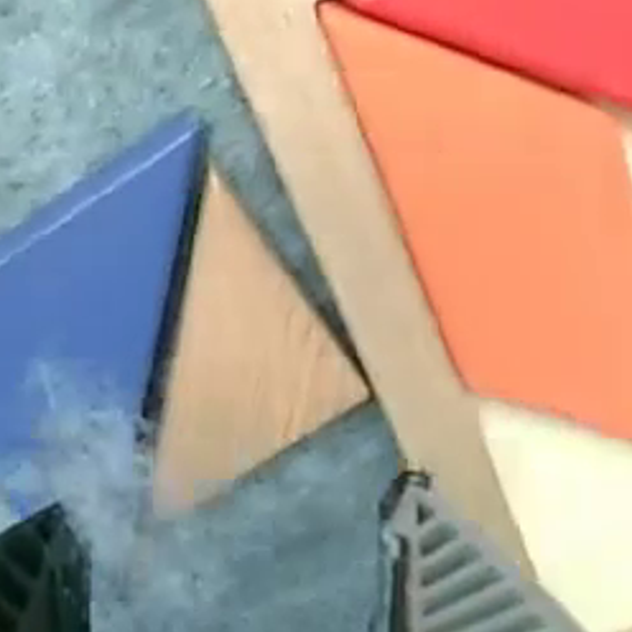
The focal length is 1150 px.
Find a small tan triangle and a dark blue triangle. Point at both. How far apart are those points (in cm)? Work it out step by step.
Small tan triangle: pixel (258, 380), depth ≈ 14.0 cm
Dark blue triangle: pixel (64, 294), depth ≈ 13.5 cm
Gap across the image ≈ 2.5 cm
Depth gap = 14.0 − 13.5 = 0.5 cm
Straight-line distance = √(gap across the image² + depth gap²) = √(2.5² + 0.5²) = 2.5 cm
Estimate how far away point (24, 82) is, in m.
0.13
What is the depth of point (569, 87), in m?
0.12
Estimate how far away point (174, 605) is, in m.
0.17
